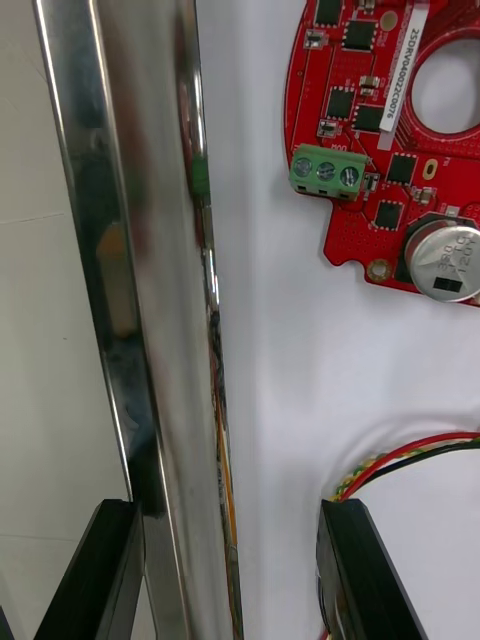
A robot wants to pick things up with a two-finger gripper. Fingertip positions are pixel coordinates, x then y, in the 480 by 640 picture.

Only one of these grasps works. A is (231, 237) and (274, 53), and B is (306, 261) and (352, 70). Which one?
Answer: B

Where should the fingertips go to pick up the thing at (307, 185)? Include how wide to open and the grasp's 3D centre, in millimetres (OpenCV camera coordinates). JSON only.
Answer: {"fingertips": [[318, 241], [342, 95]], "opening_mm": 32, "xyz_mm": [23, -34, 92]}

